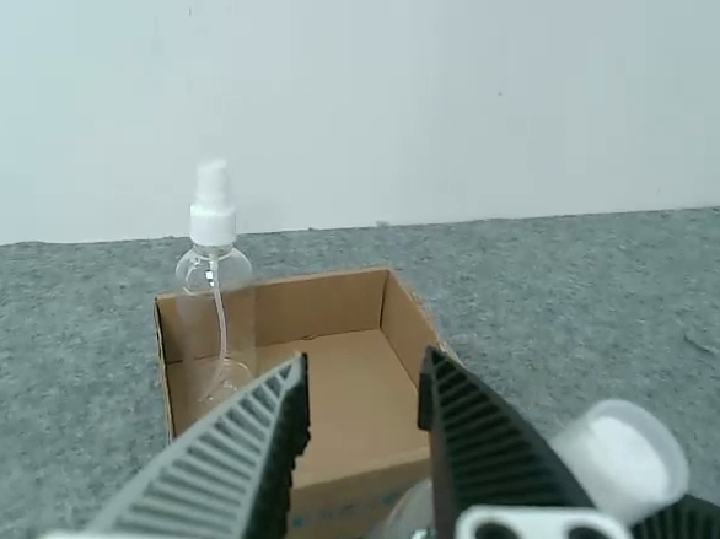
Q: Camera-to-topped bottle located at (213,273) range?
1. 15.6 cm
2. 28.8 cm
3. 53.4 cm
A: 2
Q: How much distance separates the camera from the surface at (393,425)?
1. 33.2 cm
2. 68.0 cm
3. 16.3 cm
4. 139.0 cm
A: 1
Q: Looking at this photo, is the surface at (65,120) or the surface at (618,249) farther from where the picture was taken?
1. the surface at (65,120)
2. the surface at (618,249)
A: 2
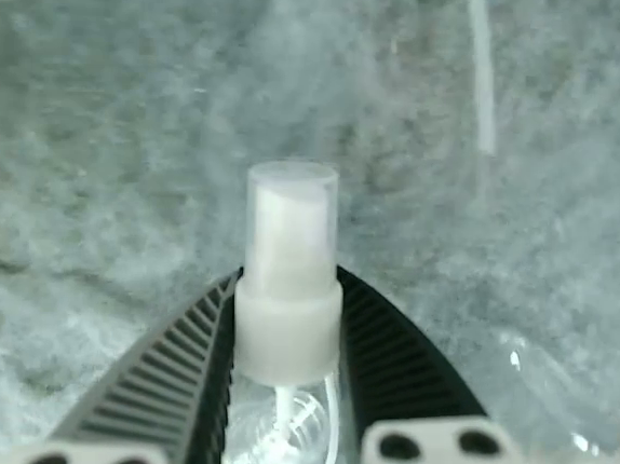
Q: Camera-to-surface at (442,198) range?
1. 14.2 cm
2. 48.1 cm
3. 88.6 cm
4. 26.1 cm
A: 1
Q: How much distance separates the camera from the thin pale tube located at (481,66)?
1. 8.8 cm
2. 26.9 cm
3. 12.7 cm
4. 18.5 cm
A: 3
Q: Looking at this photo, is the surface at (205,431) or the surface at (540,282) farther from where the picture was taken?
1. the surface at (540,282)
2. the surface at (205,431)
A: 1
